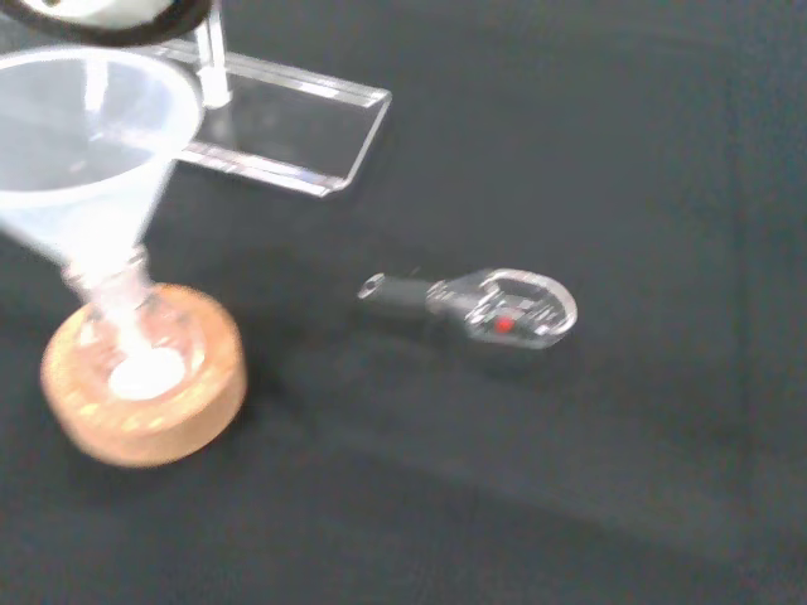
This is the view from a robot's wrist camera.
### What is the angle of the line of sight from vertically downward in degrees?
approx. 39 deg

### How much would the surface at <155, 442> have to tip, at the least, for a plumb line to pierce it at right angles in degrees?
approx. 89 deg

